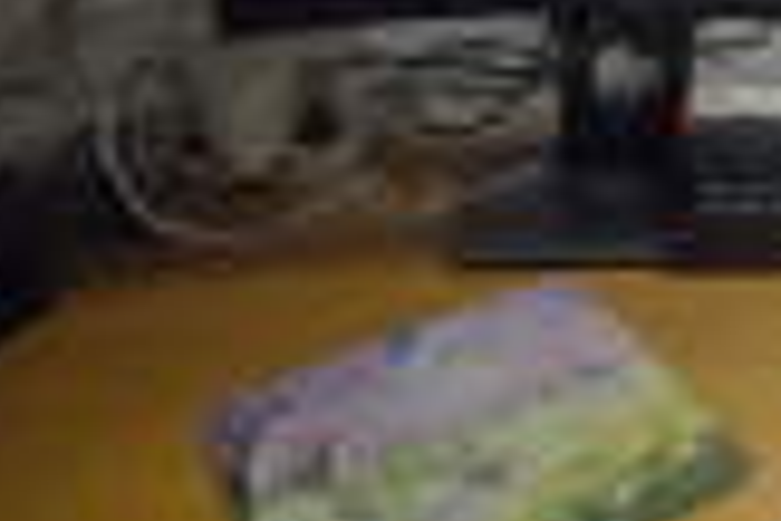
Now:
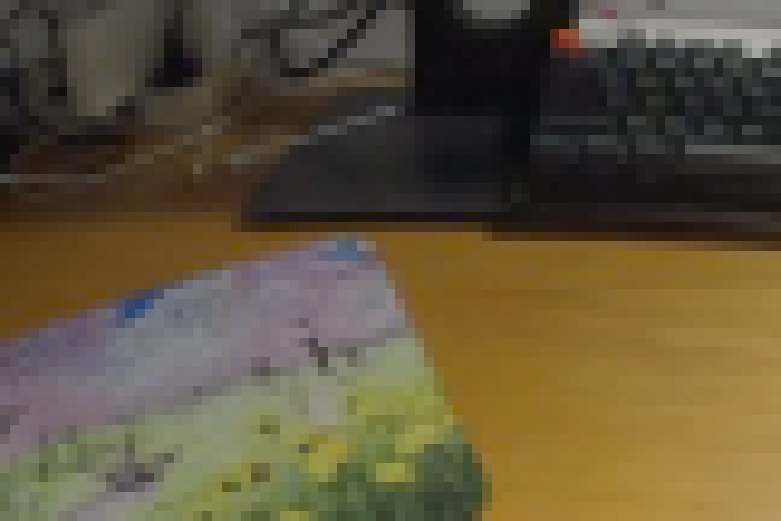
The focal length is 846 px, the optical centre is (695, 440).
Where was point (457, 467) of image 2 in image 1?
[725, 444]
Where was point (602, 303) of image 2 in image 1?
[766, 325]
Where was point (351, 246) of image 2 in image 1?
[565, 287]
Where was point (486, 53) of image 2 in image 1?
[622, 122]
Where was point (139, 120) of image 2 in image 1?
[289, 174]
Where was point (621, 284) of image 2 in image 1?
[773, 309]
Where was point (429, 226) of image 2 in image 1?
[614, 269]
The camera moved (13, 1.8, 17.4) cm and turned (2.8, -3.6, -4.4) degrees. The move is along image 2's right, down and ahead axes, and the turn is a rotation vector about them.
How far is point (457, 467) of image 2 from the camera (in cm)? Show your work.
Match in image 1: (725, 444)
Lens distortion: small
With the camera's turn undone = (725, 444) rotated by (-2.8, 3.6, 4.4) degrees = (776, 490)
Parallax in x = 776 - 457 = 319 px
Pixels from centre = 776 - 695 = 81 px
Depth = (focal length * move right - pixels from centre * move ahead) / parallax = (846 * 13 - 81 * 17.4) / 319 = (10998 - 1409.4) / 319 = 9588.6 / 319 = 30.1 cm
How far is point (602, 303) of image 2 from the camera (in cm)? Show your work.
Match in image 1: (766, 325)
Lens distortion: small
With the camera's turn undone = (766, 325) rotated by (-2.8, 3.6, 4.4) degrees = (826, 374)
Parallax in x = 826 - 602 = 224 px
Pixels from centre = 826 - 695 = 131 px
Depth = (focal length * move right - pixels from centre * move ahead) / parallax = (846 * 13 - 131 * 17.4) / 224 = (10998 - 2279.4) / 224 = 8718.6 / 224 = 38.9 cm
